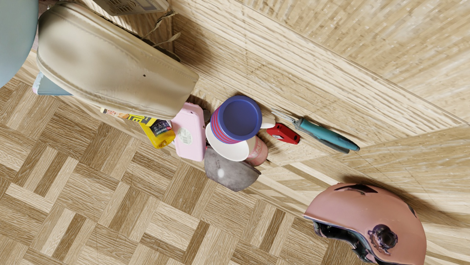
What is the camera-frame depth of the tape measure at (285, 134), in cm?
63.6
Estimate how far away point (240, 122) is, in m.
0.551
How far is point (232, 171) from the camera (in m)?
0.762
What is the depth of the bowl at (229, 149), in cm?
69.7
